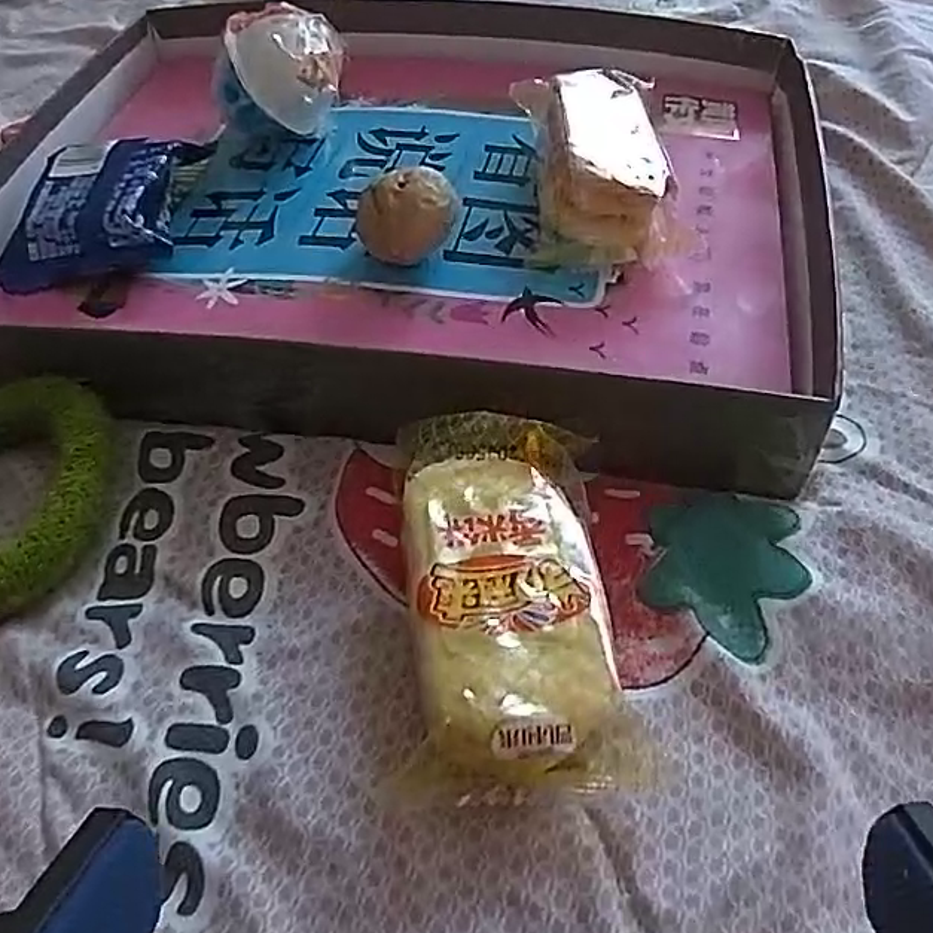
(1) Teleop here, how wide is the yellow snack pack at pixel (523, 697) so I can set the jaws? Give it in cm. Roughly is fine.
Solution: About 4 cm
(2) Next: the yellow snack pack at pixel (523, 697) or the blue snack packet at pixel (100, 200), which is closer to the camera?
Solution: The yellow snack pack
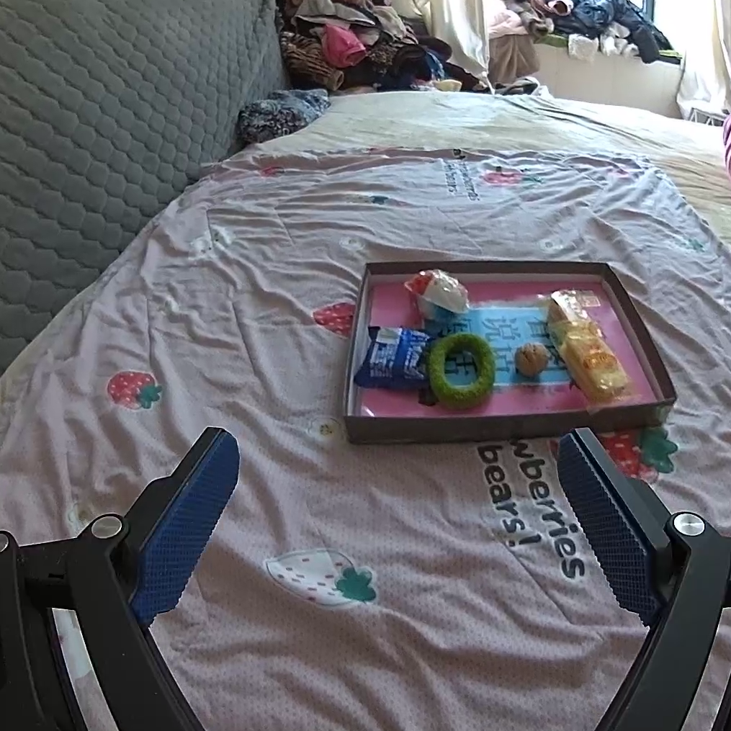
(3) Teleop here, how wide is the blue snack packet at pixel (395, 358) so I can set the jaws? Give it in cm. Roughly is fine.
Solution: About 6 cm
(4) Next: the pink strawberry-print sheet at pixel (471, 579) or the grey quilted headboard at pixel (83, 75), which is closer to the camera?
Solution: The pink strawberry-print sheet
